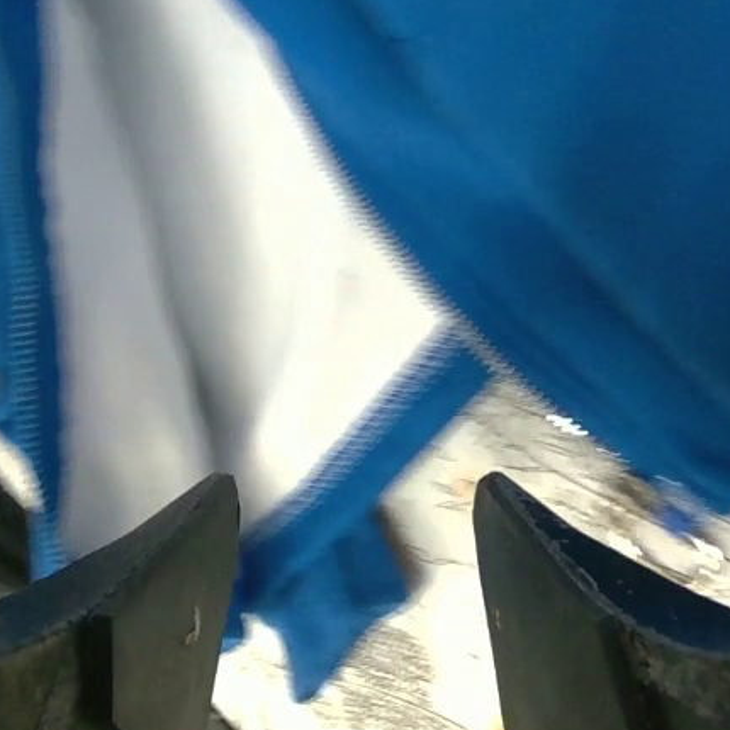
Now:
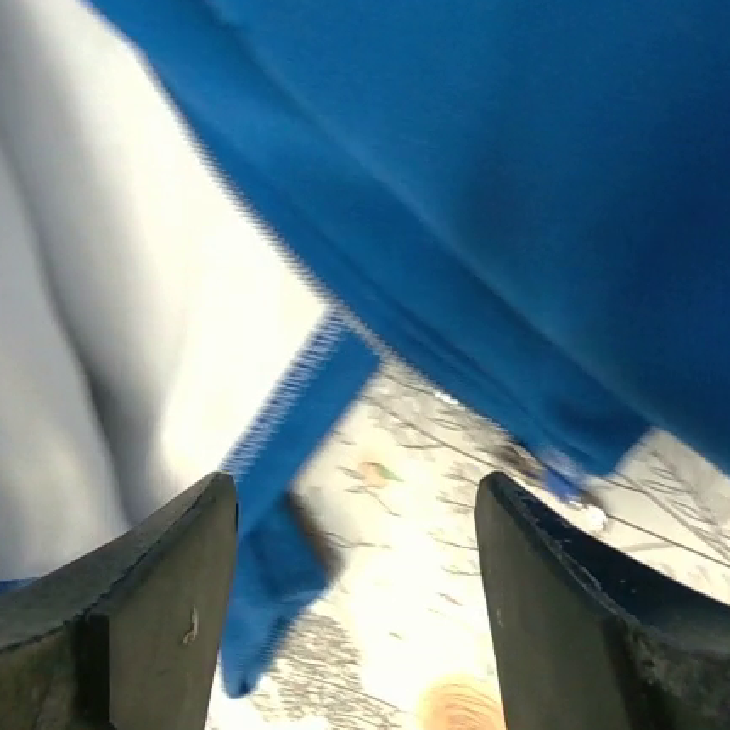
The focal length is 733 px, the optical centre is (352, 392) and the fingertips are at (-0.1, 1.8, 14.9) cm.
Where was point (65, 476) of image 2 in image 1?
[165, 464]
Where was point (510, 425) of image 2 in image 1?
[629, 455]
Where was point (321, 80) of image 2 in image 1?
[480, 92]
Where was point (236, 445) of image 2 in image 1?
[332, 451]
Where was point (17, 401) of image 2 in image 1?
[125, 385]
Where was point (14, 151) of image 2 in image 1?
[136, 140]
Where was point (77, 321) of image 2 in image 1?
[183, 318]
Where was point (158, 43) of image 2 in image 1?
[299, 41]
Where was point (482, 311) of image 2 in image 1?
[610, 338]
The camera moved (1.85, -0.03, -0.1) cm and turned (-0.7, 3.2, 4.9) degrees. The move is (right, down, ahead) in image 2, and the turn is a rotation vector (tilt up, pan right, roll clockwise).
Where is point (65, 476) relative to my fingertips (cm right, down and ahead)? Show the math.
Match in image 1: (165, 464)
Lens distortion: small
With the camera's turn undone = (165, 464) rotated by (0.7, -3.2, -4.9) degrees = (128, 474)
Shift in x = 128 - 65 = 63 px
Pixels from centre = 128 - 352 = -224 px
Depth = (focal length · move right - pixels from centre · move ahead) / shift = (733 · 1.85 - (-224) · (-0.1)) / 63 = (1356.05 - 22.4) / 63 = 1333.65 / 63 = 21.2 cm
Right of the camera = (x - centre x) · depth / focal length = (65 - 352) · 21.2 / 733 = -8.3 cm
Down from the camera = (y - centre y) · depth / focal length = (476 - 392) · 21.2 / 733 = 2.4 cm
From the fingertips = (right, down, depth) - fingertips = (-8.3, 2.4, 21.2) - (-0.1, 1.8, 14.9) = (-8.2, 0.6, 6.3) cm
Is that point where the fingertips would close? no
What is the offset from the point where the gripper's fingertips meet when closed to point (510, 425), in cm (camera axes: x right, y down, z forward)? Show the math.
Match in image 1: (629, 455)
Lens distortion: small
With the camera's turn undone = (629, 455) rotated by (0.7, -3.2, -4.9) degrees = (587, 423)
Shift in x = 587 - 510 = 77 px
Pixels from centre = 587 - 352 = 235 px
Depth = (focal length · move right - pixels from centre · move ahead) / shift = (733 · 1.85 - 235 · (-0.1)) / 77 = (1356.05 - (-23.5)) / 77 = 1379.55 / 77 = 17.9 cm
Right of the camera = (x - centre x) · depth / focal length = (510 - 352) · 17.9 / 733 = 3.9 cm
Down from the camera = (y - centre y) · depth / focal length = (425 - 392) · 17.9 / 733 = 0.8 cm
From the fingertips = (right, down, depth) - fingertips = (3.9, 0.8, 17.9) - (-0.1, 1.8, 14.9) = (4.0, -1.0, 3.0) cm
Is that point where the fingertips would close? no
